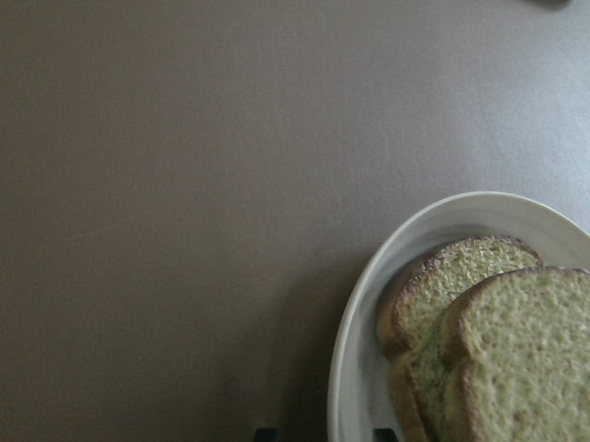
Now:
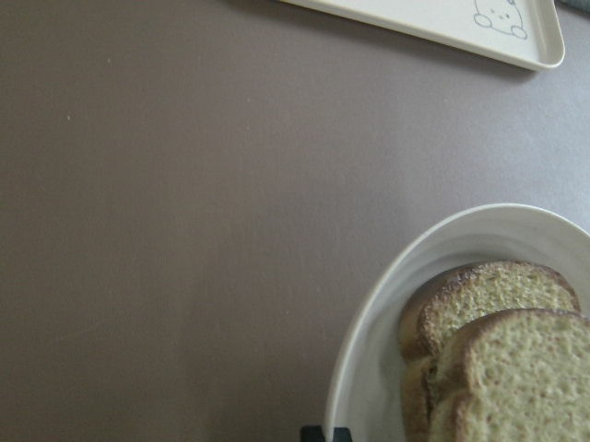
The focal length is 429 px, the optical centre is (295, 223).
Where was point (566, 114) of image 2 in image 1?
out of view
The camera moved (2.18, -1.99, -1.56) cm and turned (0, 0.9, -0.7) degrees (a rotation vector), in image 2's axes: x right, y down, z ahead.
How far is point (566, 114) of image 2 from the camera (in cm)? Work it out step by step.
Same point in image 1: out of view, so can't triangulate
Depth ≈ 37.1 cm
